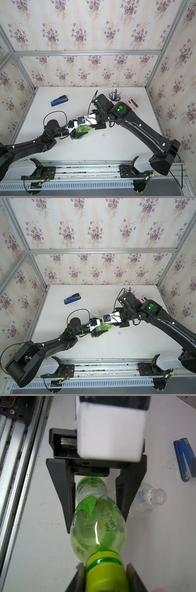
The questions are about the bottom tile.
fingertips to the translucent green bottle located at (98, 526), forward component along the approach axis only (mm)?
19 mm
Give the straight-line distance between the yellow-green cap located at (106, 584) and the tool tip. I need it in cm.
2.5 cm
